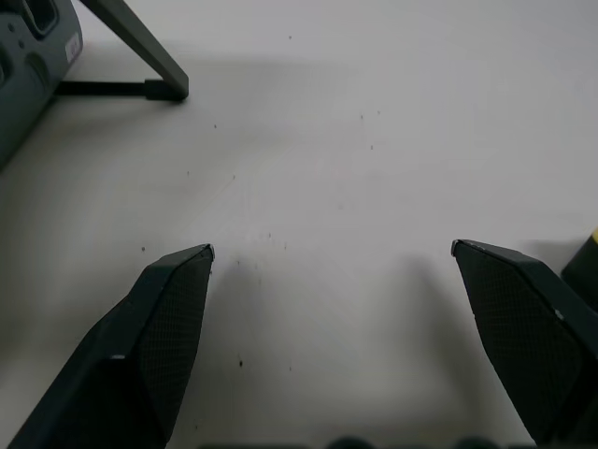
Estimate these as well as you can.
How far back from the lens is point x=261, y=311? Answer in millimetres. 108 millimetres
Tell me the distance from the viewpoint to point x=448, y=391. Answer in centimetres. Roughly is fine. 9 centimetres
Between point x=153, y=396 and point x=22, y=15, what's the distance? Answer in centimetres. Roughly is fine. 15 centimetres
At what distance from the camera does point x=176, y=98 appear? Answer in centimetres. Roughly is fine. 16 centimetres
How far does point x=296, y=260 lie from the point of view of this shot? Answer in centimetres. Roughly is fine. 12 centimetres
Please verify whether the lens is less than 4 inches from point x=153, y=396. Yes
